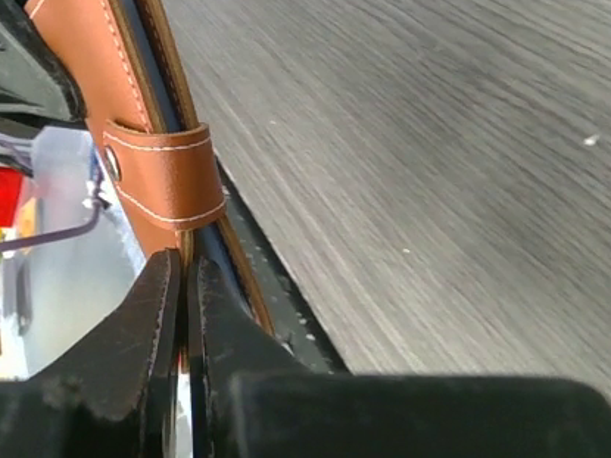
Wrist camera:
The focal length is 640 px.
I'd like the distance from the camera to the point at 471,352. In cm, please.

22.5 cm

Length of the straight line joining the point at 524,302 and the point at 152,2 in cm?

14.4 cm

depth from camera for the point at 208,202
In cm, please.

14.0 cm

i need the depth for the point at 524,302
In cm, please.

21.0 cm

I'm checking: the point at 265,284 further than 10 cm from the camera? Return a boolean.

true

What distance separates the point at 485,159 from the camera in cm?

22.3 cm

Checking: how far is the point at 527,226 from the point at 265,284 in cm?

15.2 cm

